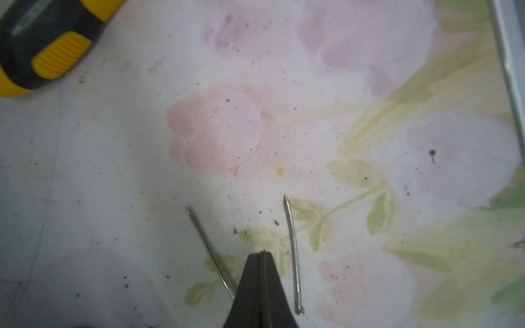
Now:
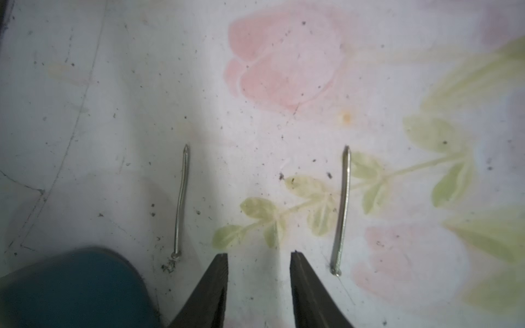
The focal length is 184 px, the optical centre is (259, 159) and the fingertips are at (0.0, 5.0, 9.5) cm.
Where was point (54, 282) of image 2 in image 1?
out of view
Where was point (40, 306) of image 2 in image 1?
out of view
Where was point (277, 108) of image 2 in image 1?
[220, 172]
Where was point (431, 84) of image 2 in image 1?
[342, 133]
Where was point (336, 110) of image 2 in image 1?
[269, 166]
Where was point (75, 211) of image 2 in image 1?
[53, 295]
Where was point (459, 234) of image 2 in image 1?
[399, 254]
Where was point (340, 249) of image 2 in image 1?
[298, 288]
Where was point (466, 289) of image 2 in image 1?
[419, 304]
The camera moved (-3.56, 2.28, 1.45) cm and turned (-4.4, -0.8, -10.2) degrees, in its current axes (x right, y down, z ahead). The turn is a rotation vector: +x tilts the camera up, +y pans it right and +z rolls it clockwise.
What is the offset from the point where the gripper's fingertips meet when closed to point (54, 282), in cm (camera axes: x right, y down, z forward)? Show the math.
Same point in image 1: out of view, so can't triangulate
Depth by eye: about 10.1 cm
Right of the camera: about -11.2 cm
Down from the camera: about 6.3 cm
Offset = (right, down, depth) - fingertips = (-11.2, 6.3, 10.1) - (0.0, 5.0, 9.5) = (-11.2, 1.3, 0.6) cm
Between the fingers? no
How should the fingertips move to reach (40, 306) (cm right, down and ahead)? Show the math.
Same point in image 1: out of view, so can't triangulate
Depth by eye: about 8.8 cm
Right of the camera: about -10.5 cm
Down from the camera: about 6.6 cm
Offset = (right, down, depth) - fingertips = (-10.5, 6.6, 8.8) - (0.0, 5.0, 9.5) = (-10.5, 1.6, -0.7) cm
Between the fingers? no
